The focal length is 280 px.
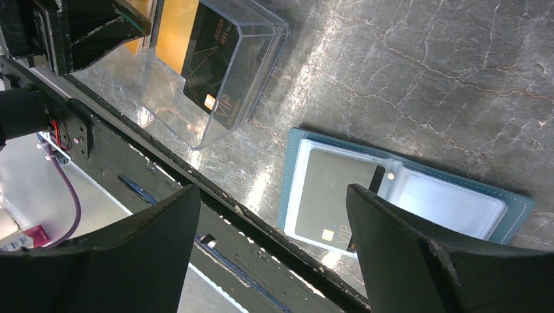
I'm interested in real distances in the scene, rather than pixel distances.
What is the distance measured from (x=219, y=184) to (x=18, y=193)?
64.4 centimetres

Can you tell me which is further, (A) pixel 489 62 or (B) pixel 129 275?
(A) pixel 489 62

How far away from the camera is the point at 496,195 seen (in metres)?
0.168

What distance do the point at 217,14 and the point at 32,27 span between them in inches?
4.19

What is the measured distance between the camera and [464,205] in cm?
17.4

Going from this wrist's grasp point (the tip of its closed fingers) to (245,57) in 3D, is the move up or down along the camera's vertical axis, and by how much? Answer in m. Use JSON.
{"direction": "up", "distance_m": 0.083}

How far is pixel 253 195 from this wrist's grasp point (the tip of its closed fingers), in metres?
0.132

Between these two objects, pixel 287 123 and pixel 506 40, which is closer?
pixel 506 40

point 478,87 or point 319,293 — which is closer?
point 478,87

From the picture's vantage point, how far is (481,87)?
0.157m

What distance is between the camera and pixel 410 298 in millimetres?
81

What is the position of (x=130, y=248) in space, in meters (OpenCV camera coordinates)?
(-0.041, 0.026, 0.079)

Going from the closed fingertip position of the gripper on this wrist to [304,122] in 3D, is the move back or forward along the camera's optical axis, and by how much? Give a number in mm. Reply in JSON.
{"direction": "forward", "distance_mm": 71}

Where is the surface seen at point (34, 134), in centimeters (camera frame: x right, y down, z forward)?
(-41.0, -4.0, 47.6)

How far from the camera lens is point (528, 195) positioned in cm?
16.7

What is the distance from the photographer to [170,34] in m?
0.242

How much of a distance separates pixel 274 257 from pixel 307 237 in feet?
0.238

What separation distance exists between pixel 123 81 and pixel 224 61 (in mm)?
169

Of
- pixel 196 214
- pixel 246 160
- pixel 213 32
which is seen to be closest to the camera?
pixel 196 214

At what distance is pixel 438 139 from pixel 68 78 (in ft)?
1.405

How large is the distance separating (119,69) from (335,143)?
25.1cm

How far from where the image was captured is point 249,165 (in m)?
0.266

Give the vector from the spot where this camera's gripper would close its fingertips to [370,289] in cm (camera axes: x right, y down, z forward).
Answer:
(4.0, 3.7, -3.4)

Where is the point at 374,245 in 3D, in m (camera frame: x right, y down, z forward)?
(0.038, 0.034, 0.108)

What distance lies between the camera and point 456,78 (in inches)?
6.36

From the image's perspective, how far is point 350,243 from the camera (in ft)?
0.759

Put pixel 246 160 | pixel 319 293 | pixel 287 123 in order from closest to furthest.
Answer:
pixel 287 123, pixel 246 160, pixel 319 293
